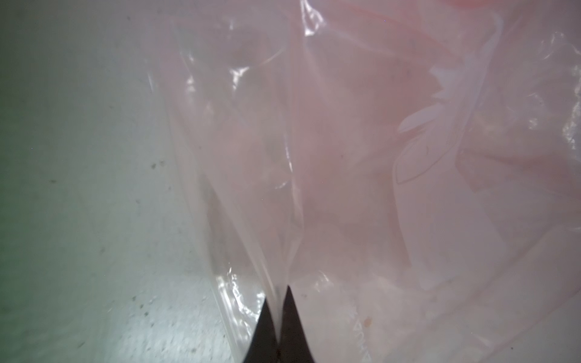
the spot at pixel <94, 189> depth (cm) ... 12.3
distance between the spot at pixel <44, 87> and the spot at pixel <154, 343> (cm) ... 15.9
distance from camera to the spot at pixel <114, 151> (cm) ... 12.6
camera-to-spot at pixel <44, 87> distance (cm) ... 12.1
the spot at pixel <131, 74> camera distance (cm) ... 13.1
